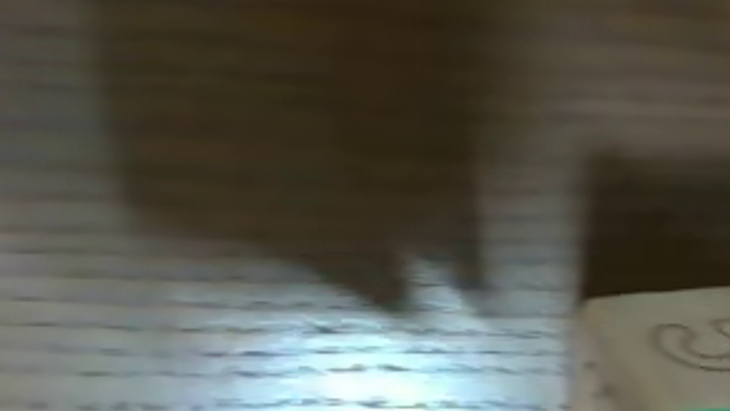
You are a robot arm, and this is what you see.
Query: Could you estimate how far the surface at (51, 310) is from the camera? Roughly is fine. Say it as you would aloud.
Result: Eleven centimetres
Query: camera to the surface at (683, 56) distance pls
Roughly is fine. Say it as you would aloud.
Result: Ten centimetres
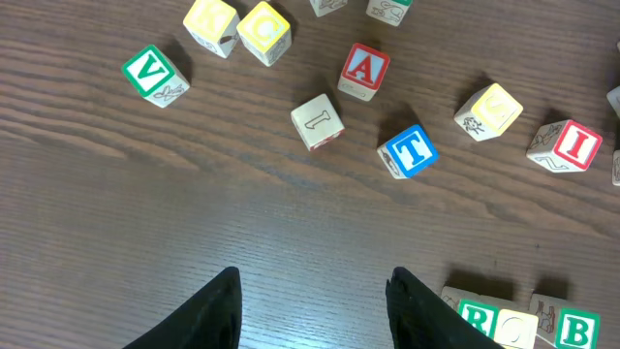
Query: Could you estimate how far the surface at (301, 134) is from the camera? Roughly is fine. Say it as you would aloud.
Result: Twenty-four centimetres
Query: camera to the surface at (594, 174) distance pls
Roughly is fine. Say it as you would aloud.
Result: Twenty-six centimetres
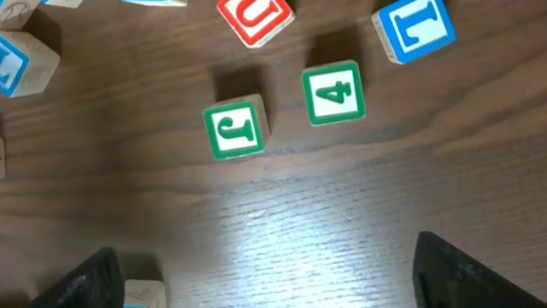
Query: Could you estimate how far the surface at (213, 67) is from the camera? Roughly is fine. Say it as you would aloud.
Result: Twenty-five centimetres
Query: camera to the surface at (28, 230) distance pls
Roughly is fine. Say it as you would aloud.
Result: Twenty-nine centimetres
